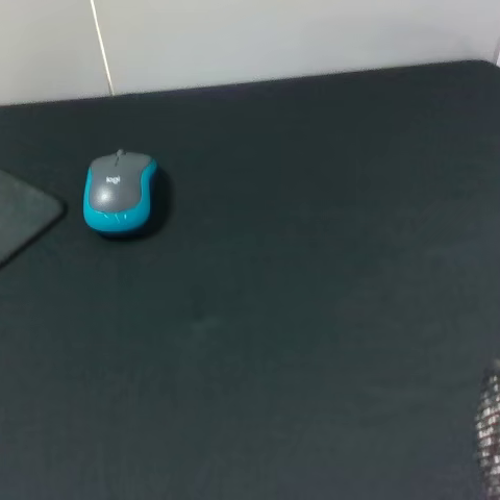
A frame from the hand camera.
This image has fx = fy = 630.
[request] 2.5 cm of clearance, enough for the mouse? Reply YES or NO.
[reply] NO
